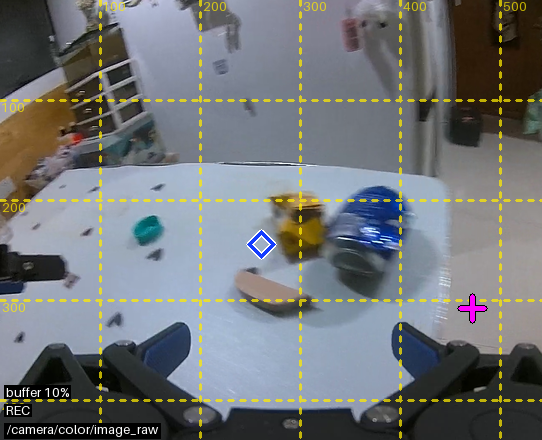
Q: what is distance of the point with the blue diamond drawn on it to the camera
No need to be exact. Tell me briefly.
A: The point with the blue diamond drawn on it sits about 0.39 m away.
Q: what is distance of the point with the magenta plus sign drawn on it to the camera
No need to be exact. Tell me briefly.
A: Approximately 0.99 m.
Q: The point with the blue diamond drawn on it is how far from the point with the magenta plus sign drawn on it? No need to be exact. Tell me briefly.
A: Around 1.03 m, point to point.
